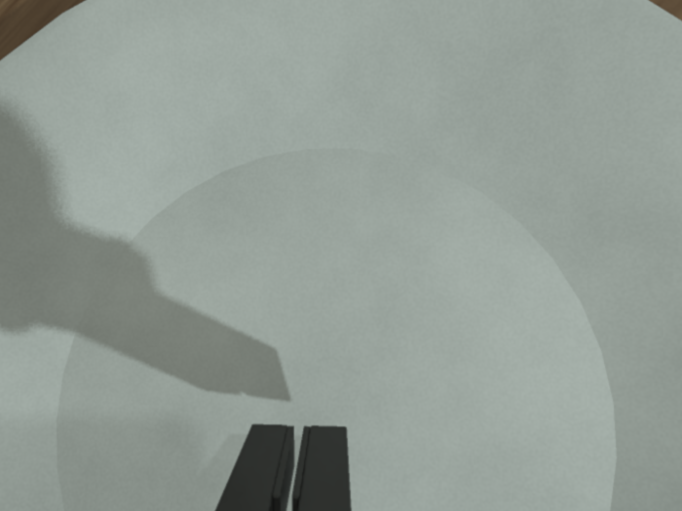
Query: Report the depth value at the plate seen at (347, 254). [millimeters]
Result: ~122 millimeters
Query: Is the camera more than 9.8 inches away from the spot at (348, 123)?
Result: no
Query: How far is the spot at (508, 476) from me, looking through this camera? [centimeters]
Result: ~10.8 centimeters
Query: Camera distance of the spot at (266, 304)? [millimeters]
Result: ~122 millimeters
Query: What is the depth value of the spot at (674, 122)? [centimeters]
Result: ~10.4 centimeters
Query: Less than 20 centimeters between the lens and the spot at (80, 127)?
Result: yes
